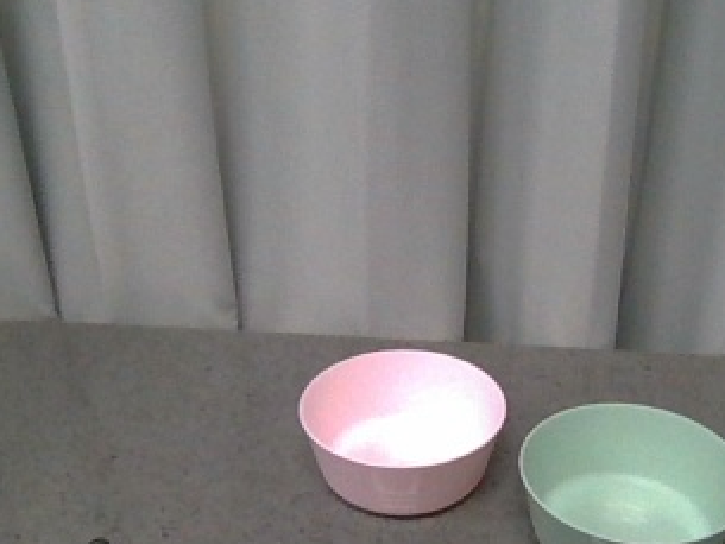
Say the depth of the point at column 127, row 438. In inches, please.
The point at column 127, row 438 lies at roughly 23.6 in from the camera.

Please report the distance between the lens and the point at column 205, row 319. In inches, please.
The distance between the lens and the point at column 205, row 319 is 28.5 in.

Depth estimate for the point at column 260, row 74, please. In inches, please.
The scene depth at the point at column 260, row 74 is 25.1 in.

Could you estimate how far the point at column 372, row 476 is from the camera in inches?
The point at column 372, row 476 sits 19.7 in from the camera.

What's the camera depth reading for the point at column 547, row 457 in inches?
The point at column 547, row 457 sits 20.4 in from the camera.

